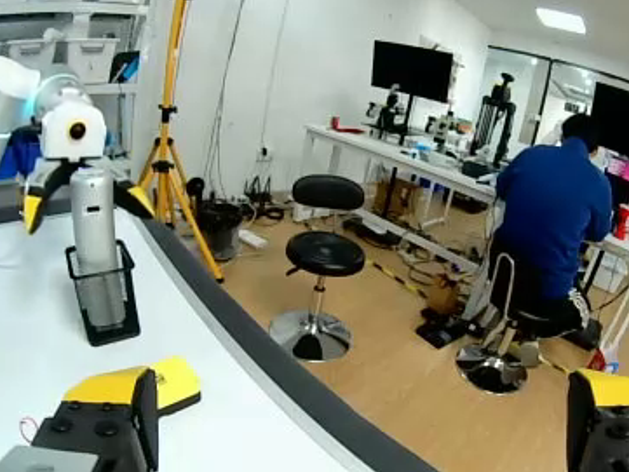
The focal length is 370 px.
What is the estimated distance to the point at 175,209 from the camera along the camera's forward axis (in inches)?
85.53

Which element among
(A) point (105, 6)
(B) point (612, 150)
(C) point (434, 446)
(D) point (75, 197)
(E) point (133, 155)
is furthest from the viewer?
(E) point (133, 155)

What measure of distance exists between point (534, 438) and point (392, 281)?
1.31 meters

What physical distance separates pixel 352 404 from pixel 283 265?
3.556ft

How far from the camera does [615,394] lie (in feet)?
0.20

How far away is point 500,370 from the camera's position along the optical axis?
4.820 ft

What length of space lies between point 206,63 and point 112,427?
279.0cm

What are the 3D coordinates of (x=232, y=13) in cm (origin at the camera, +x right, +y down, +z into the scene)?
(-66.8, -165.0, 235.3)

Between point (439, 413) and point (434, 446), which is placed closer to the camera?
point (434, 446)

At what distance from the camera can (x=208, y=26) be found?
228.8 cm

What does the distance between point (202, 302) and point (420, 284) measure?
1954 mm

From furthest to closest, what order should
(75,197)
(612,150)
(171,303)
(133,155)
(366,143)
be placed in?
(366,143)
(133,155)
(612,150)
(171,303)
(75,197)

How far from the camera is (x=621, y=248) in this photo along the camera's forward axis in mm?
1155

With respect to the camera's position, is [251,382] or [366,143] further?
[366,143]

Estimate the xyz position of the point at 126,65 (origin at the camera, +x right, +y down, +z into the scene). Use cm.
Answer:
(-105.2, -89.2, 165.1)

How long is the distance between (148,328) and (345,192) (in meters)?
1.23

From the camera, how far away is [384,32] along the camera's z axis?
3.41m

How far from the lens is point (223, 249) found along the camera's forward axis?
210.0 cm

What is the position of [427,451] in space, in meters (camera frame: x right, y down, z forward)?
(0.380, 0.788, 1.116)

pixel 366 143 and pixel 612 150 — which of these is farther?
pixel 366 143

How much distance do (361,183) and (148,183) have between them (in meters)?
2.40

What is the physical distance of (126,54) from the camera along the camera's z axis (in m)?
1.63

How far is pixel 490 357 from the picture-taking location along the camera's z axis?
4.983ft
